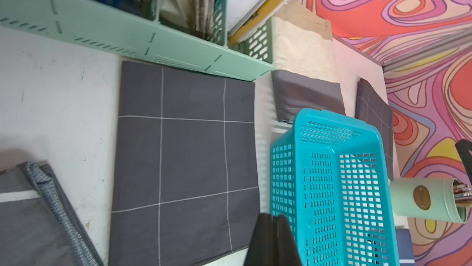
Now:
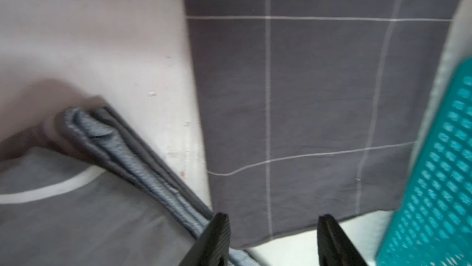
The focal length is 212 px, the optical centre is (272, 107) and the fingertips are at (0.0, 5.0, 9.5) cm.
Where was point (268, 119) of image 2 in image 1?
[160, 172]
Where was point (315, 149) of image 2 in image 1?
[193, 194]
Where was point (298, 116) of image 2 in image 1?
[180, 170]
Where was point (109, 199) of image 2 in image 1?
[38, 215]
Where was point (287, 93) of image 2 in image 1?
[172, 156]
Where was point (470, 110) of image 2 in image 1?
[281, 162]
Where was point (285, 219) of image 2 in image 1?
[173, 259]
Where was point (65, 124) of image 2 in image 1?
[25, 167]
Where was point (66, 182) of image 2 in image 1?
[22, 192]
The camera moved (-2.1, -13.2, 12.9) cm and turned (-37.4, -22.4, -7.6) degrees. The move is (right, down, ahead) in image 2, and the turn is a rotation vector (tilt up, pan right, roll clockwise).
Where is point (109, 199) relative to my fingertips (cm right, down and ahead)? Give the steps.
In image 1: (38, 215)
Lens distortion: small
Without the rotation = (38, 215) rotated by (37.4, 22.4, 7.6) degrees = (177, 41)
Disparity in y = 41 - 199 = -158 px
Pixels from centre = 41 - 107 = -66 px
Depth = (focal length * move down - pixels from centre * move ahead) / disparity = (212 * (-13.2) - (-66) * 12.9) / (-158) = (-2798.4 - (-851.4)) / (-158) = -1947 / (-158) = 12.3 cm
Right of the camera: about -9.5 cm
Down from the camera: about 5.0 cm
Offset = (right, down, depth) - fingertips = (-9.5, 5.0, 12.3) - (0.0, 5.0, 9.5) = (-9.5, 0.0, 2.8) cm
Would closing now pinch that exact spot? no
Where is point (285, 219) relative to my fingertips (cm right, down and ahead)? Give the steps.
In image 1: (173, 259)
Lens distortion: small
Without the rotation = (173, 259) rotated by (37.4, 22.4, 7.6) degrees = (267, 89)
Disparity in y = 89 - 219 = -130 px
Pixels from centre = 89 - 107 = -18 px
Depth = (focal length * move down - pixels from centre * move ahead) / disparity = (212 * (-13.2) - (-18) * 12.9) / (-130) = (-2798.4 - (-232.2)) / (-130) = -2566.2 / (-130) = 19.7 cm
Right of the camera: about 1.3 cm
Down from the camera: about 9.8 cm
Offset = (right, down, depth) - fingertips = (1.3, 9.8, 19.7) - (0.0, 5.0, 9.5) = (1.3, 4.8, 10.2) cm
Would closing now pinch that exact spot? no
